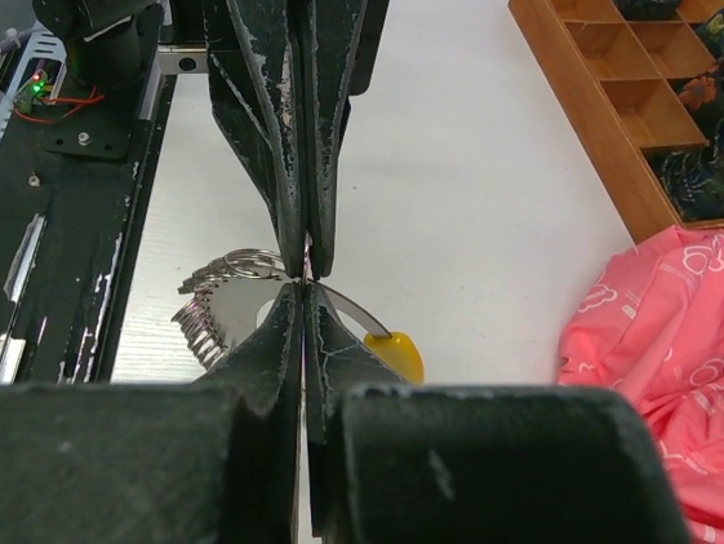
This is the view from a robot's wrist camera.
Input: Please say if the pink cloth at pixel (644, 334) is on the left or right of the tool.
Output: Right.
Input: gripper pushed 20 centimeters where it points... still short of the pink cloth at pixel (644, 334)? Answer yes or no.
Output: No.
